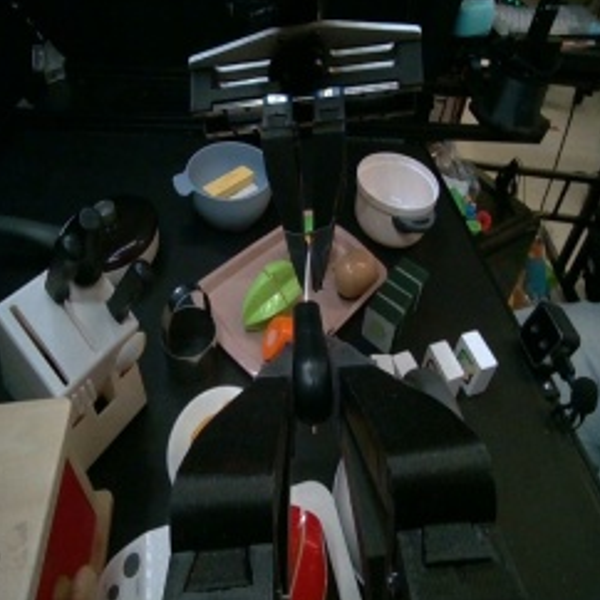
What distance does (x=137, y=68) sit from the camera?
2.678ft

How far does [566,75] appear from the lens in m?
0.920

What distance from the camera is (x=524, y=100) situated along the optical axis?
2.322 feet

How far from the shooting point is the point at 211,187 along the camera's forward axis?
507mm

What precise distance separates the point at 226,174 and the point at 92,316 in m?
0.300

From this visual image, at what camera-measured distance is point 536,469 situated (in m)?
0.352

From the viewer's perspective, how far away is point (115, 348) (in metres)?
0.284

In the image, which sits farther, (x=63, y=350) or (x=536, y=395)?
(x=536, y=395)

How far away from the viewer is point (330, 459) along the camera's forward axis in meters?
0.347

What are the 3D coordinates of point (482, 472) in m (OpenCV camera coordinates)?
(0.034, 0.024, 0.072)

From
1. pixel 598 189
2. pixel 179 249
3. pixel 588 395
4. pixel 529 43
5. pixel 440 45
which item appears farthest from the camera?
pixel 598 189

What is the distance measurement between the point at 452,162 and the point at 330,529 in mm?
904

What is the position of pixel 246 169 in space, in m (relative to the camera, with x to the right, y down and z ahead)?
(-0.073, -0.134, 0.534)

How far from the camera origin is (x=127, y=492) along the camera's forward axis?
32.1cm

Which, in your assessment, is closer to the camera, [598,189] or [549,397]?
[549,397]

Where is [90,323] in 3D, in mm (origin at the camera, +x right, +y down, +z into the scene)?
(-149, 13, 276)

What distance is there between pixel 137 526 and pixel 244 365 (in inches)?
5.45

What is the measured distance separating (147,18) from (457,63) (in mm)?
689

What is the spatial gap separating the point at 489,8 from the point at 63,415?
101.9 centimetres

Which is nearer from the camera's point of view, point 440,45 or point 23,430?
point 23,430

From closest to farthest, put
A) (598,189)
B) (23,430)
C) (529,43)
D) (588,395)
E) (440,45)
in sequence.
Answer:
(23,430) < (588,395) < (529,43) < (440,45) < (598,189)

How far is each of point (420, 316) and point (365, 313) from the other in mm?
84

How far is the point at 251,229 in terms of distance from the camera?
52.4 cm
